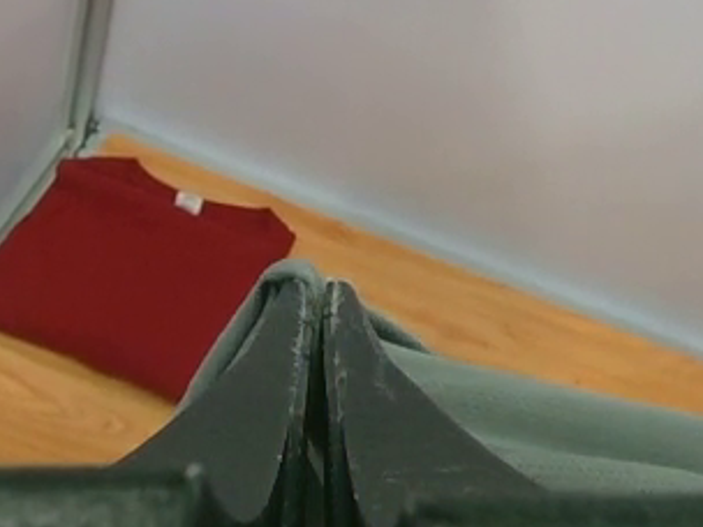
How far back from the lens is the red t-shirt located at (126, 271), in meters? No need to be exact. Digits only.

0.82

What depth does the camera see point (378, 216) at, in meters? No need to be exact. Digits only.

1.01

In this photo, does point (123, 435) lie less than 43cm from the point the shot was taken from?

no

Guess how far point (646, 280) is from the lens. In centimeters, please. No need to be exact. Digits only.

101

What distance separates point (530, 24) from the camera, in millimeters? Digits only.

830

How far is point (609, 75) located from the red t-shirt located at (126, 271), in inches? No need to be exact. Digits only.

19

